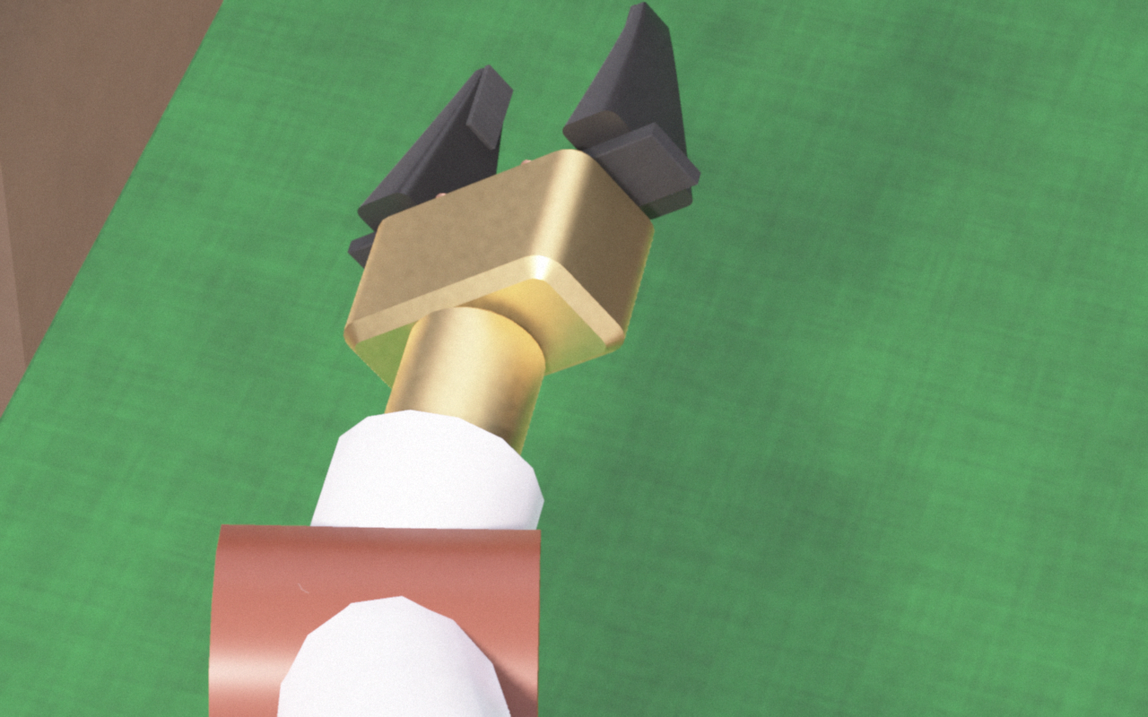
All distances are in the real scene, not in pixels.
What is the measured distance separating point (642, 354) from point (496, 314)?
445 mm

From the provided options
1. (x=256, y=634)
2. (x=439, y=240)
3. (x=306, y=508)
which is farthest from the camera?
(x=306, y=508)

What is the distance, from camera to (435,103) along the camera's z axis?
1828 mm

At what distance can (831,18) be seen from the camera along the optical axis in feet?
6.120

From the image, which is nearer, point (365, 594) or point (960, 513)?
point (365, 594)

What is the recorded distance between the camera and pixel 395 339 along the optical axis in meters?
1.316

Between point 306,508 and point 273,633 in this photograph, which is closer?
point 273,633

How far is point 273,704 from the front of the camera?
119.2 cm

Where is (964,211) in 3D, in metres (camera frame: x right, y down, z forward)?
(0.160, -0.060, 1.790)

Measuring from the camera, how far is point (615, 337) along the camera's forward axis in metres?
1.298

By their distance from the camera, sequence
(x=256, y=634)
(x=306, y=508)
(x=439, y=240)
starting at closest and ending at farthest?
(x=256, y=634)
(x=439, y=240)
(x=306, y=508)

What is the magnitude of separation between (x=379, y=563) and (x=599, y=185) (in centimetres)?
16.2

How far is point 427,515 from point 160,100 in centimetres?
156.2

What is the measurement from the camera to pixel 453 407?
4.161 ft

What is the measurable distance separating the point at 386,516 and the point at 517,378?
0.078 metres

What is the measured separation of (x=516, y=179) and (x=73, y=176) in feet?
4.402

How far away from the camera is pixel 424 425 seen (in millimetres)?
1250

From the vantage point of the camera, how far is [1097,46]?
1.856 metres

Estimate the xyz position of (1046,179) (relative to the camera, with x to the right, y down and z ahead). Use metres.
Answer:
(0.194, -0.074, 1.803)

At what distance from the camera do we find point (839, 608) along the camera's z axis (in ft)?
5.418

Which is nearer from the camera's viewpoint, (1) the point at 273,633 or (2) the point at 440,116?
(1) the point at 273,633

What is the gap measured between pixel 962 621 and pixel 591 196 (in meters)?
0.399

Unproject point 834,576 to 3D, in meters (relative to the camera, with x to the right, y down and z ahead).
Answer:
(0.099, 0.083, 1.661)
